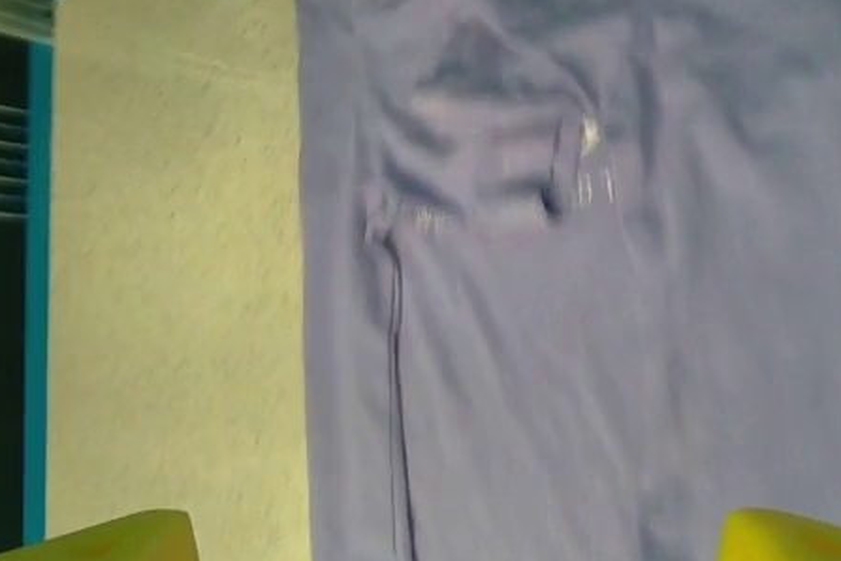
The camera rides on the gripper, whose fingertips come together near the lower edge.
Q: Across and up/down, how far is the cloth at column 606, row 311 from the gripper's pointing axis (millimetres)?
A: Right 67 mm, down 82 mm.
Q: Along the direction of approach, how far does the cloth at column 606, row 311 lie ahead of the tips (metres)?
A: 0.207 m.
